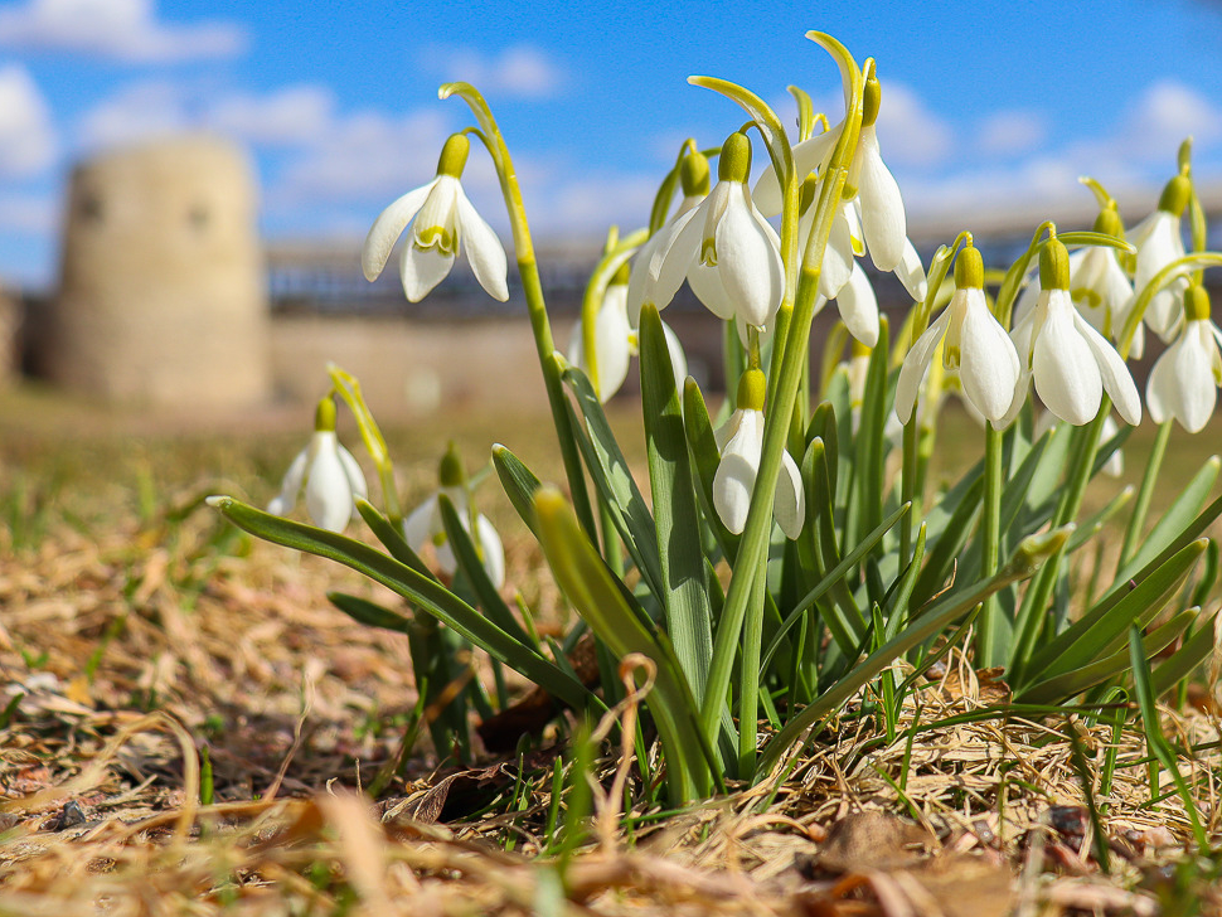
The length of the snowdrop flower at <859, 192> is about 3 cm.
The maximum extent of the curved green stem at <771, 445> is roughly 13 cm.
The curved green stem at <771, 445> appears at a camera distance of 24 cm.
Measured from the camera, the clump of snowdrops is 29 cm away.
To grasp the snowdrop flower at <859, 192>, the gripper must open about 2 cm.
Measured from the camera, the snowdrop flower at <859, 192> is 25 cm away.
